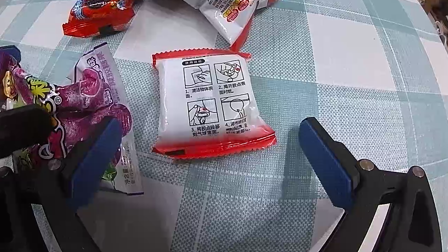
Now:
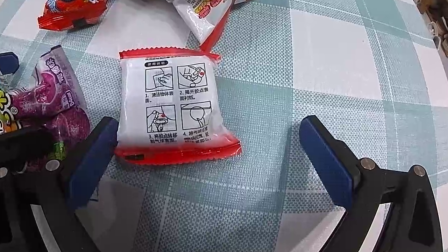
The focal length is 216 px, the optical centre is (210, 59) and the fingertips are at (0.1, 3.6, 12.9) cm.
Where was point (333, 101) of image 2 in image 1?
[353, 93]
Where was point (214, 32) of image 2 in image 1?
[242, 33]
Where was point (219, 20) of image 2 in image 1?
[246, 23]
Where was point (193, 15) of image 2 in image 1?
[222, 19]
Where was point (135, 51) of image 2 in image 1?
[169, 53]
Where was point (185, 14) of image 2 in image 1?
[213, 19]
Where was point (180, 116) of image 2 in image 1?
[221, 108]
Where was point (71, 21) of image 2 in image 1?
[97, 28]
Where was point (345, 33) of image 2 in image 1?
[357, 32]
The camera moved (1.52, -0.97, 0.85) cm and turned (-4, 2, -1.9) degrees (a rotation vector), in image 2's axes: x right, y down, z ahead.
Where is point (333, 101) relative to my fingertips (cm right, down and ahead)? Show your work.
Match in image 1: (353, 93)
Lens distortion: large, but it has little effect on this depth
Without the rotation = (353, 93) rotated by (4, -2, 1.9) degrees = (340, 82)
Disparity in y = 82 - 101 = -19 px
Pixels from centre = 82 - 59 = 23 px
Depth = (focal length * move down - pixels from centre * move ahead) / disparity = (216 * (-0.97) - 23 * 0.85) / (-19) = (-209.52 - 19.55) / (-19) = -229.07 / (-19) = 12.1 cm
Right of the camera ≈ 7.9 cm
Down from the camera ≈ 2.7 cm
From the fingertips = (right, down, depth) - fingertips = (7.9, 2.7, 12.1) - (0.1, 3.6, 12.9) = (7.8, -0.9, -0.8) cm
Between the fingers? no
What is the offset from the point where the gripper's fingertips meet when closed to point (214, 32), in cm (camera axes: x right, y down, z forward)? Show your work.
Match in image 1: (242, 33)
Lens distortion: small
Without the rotation = (242, 33) rotated by (4, -2, 1.9) degrees = (236, 19)
Disparity in x = 236 - 214 = 22 px
Pixels from centre = 236 - 210 = 26 px
Depth = (focal length * move right - pixels from centre * move ahead) / disparity = (216 * 1.52 - 26 * 0.85) / 22 = (328.32 - 22.1) / 22 = 306.22 / 22 = 13.9 cm
Right of the camera = (x - centre x) * depth / focal length = (214 - 210) * 13.9 / 216 = 0.3 cm
Down from the camera = (y - centre y) * depth / focal length = (32 - 59) * 13.9 / 216 = -1.7 cm
From the fingertips = (right, down, depth) - fingertips = (0.3, -1.7, 13.9) - (0.1, 3.6, 12.9) = (0.2, -5.3, 1.0) cm
Between the fingers? no
